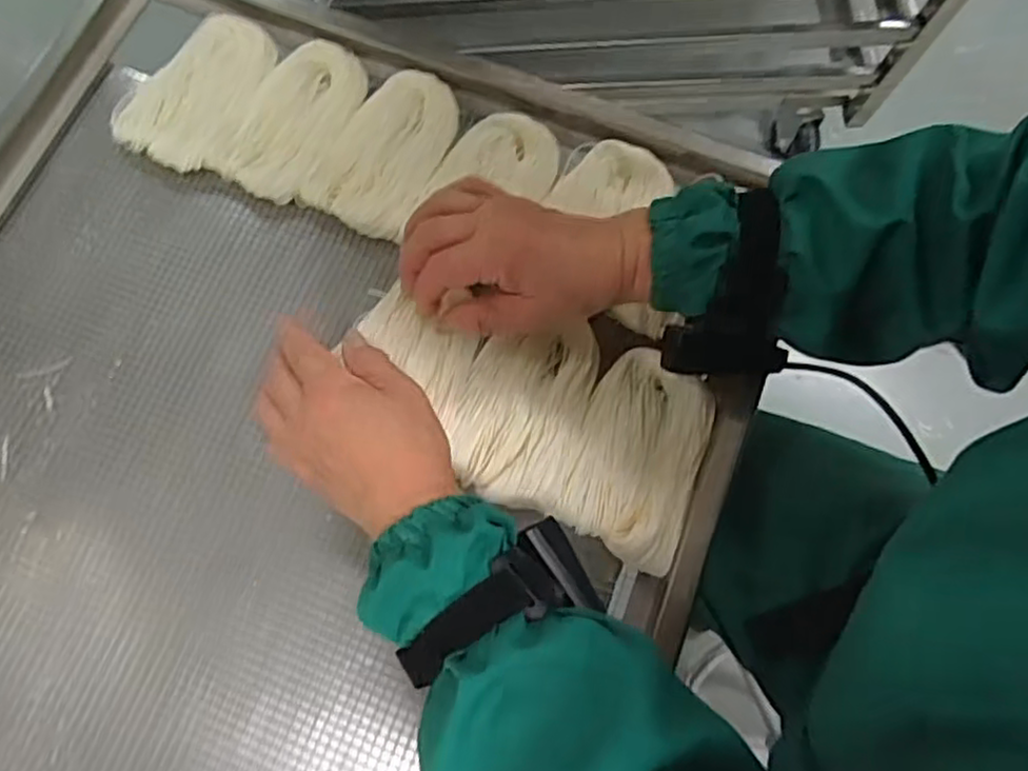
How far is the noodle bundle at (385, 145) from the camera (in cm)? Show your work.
Edge pixels: (434, 75), (346, 224)
True span ≈ 13.4 cm
Span in the image = √((434 − 346)² + (224 − 75)²) = 173 px
Focal length ≈ 710 px
Depth = focal length × true span / span in the image = 710 × 13.4 / 173 = 55.0 cm
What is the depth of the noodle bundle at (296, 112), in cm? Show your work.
Edge pixels: (341, 47), (247, 192)
True span ≈ 13.6 cm
Span in the image = √((341 − 247)² + (192 − 47)²) = 173 px
Depth = focal length × true span / span in the image = 710 × 13.6 / 173 = 55.8 cm
